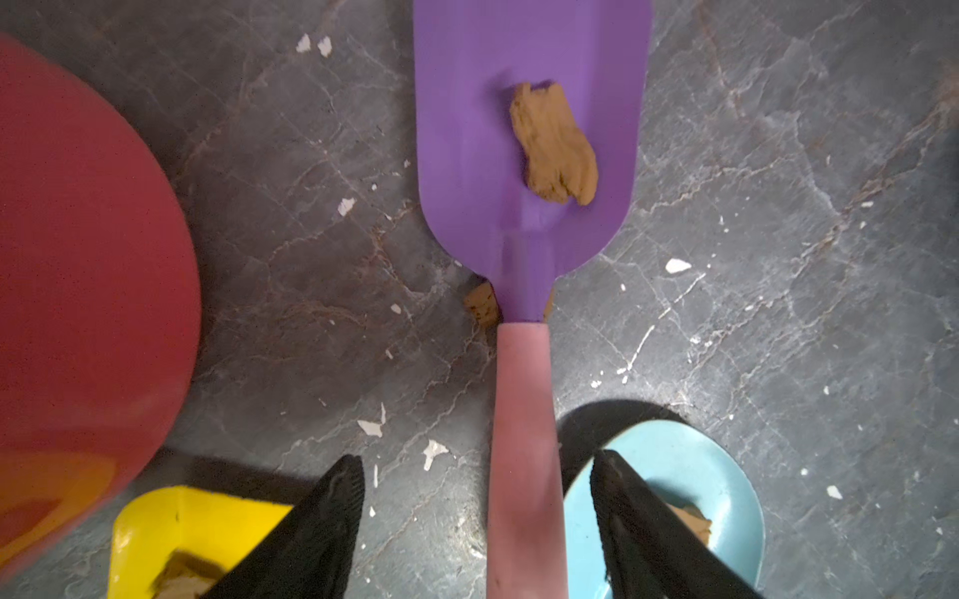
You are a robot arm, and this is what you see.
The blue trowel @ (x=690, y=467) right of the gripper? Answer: yes
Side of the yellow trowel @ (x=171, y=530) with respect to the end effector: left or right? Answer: left
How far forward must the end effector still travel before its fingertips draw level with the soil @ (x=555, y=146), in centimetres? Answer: 5.5 cm
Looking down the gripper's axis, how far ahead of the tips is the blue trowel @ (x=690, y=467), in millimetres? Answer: 17 mm
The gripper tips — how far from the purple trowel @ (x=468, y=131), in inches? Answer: 4.0 in
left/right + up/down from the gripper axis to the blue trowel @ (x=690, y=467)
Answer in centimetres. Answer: right 7.6 cm and down 2.1 cm
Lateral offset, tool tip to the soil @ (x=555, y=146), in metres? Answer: right 0.025 m
